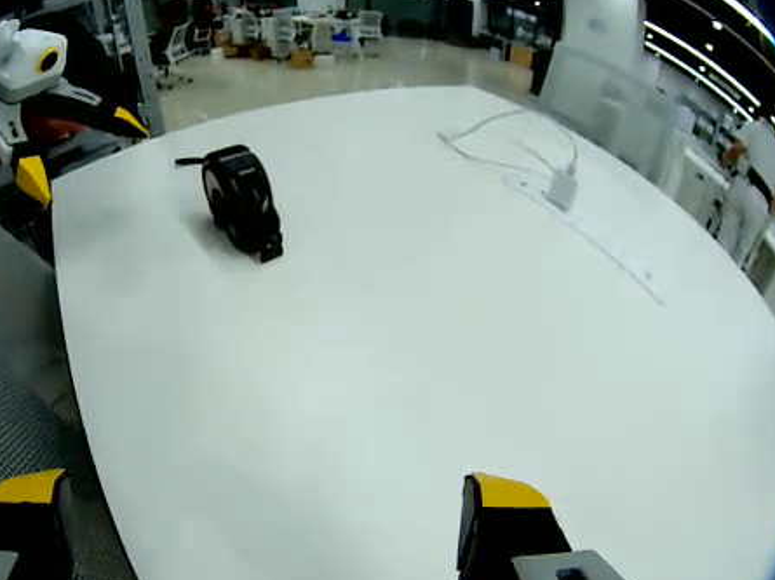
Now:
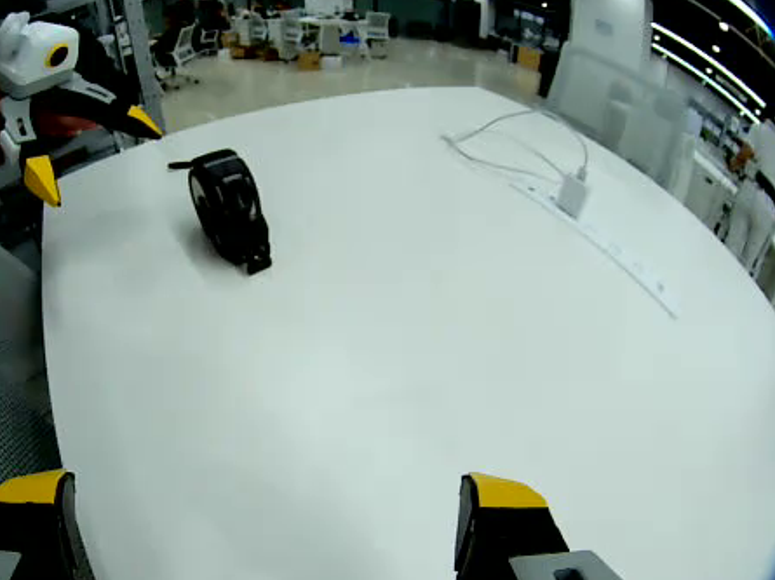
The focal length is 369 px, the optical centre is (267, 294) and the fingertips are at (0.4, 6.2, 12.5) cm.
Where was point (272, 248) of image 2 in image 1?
[284, 238]
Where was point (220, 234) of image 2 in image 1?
[234, 224]
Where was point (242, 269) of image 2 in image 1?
[256, 257]
